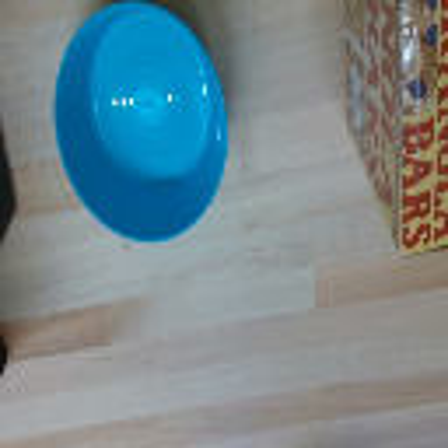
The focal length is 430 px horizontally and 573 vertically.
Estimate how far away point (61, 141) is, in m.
0.321
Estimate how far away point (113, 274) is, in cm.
38.9
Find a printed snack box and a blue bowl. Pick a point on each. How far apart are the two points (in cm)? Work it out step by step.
Printed snack box: at (397, 50), depth ≈ 22.5 cm
Blue bowl: at (141, 120), depth ≈ 33.6 cm
Difference in the image plane ≈ 15.3 cm
Depth difference = 33.6 - 22.5 = 11.1 cm
Straight-line distance = √(difference in the image plane² + depth difference²) = √(15.3² + 11.1²) = 18.9 cm
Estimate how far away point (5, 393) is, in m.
0.439
